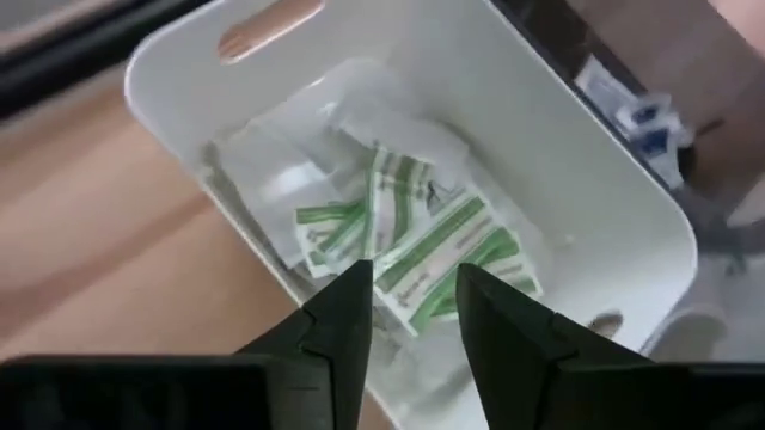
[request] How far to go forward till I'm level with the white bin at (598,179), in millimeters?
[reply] 70
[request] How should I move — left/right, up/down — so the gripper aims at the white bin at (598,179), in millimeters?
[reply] 84 right and 13 up
